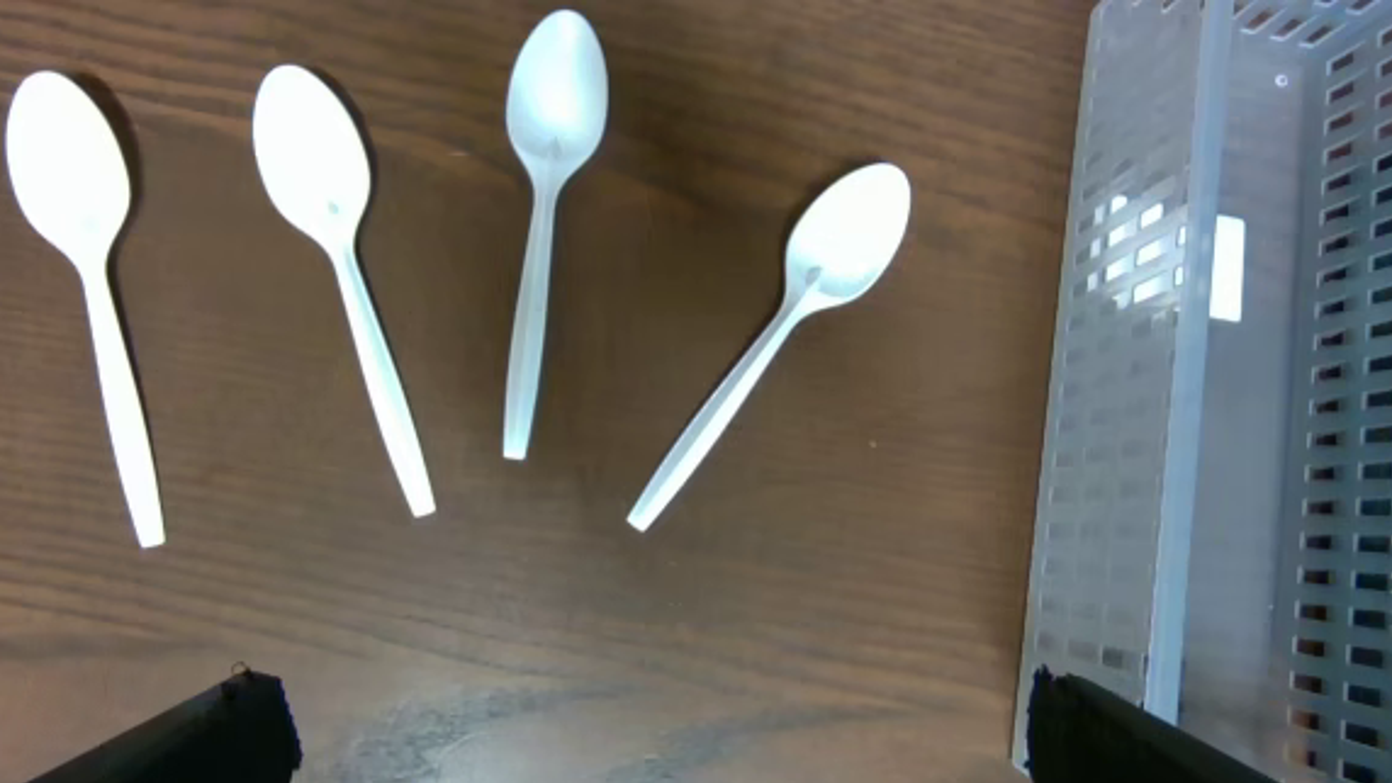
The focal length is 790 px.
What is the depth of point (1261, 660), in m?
0.309
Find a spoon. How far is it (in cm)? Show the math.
Location: (848, 234)
Endpoints: (631, 524), (899, 168)
Size in pixels = √((899 − 631)² + (524 − 168)²) = 446 px
True size ≈ 17.1 cm
Distance = focal length × true size / size in pixels = 790 × 17.1 / 446 = 30.3 cm
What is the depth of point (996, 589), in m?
0.304
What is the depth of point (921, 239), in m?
0.317
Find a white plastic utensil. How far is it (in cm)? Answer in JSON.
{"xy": [64, 147], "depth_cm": 27.8}
